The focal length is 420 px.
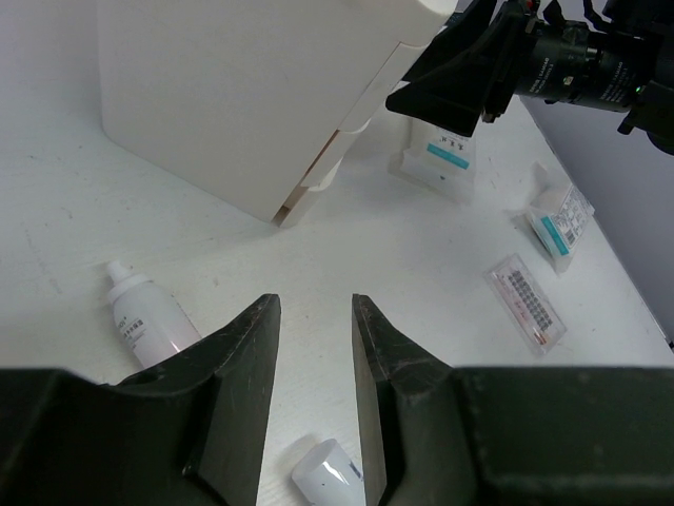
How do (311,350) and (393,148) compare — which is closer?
(311,350)

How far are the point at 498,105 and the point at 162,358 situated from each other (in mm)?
331

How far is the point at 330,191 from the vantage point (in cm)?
45.5

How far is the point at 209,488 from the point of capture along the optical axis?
2.89 inches

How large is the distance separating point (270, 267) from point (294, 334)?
0.220 feet

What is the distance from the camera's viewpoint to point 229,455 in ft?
0.258

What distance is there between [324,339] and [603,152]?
60.2 centimetres

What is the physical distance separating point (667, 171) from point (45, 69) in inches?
31.97

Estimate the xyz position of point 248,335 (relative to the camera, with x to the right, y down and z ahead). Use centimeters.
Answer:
(-2.0, 1.9, 10.0)

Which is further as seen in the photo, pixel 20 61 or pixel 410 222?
pixel 410 222

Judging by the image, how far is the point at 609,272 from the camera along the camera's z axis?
0.627 m

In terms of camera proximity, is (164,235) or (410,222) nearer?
(164,235)

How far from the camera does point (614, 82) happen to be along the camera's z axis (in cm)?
31.6

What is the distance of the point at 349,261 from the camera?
43.3 cm

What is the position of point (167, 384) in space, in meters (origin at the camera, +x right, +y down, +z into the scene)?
(-0.027, 0.021, 0.068)

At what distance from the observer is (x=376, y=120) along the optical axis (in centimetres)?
53.0

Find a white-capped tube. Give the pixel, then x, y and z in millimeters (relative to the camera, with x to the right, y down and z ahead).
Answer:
[146, 316], at (-129, 42, 291)

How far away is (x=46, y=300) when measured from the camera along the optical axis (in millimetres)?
304
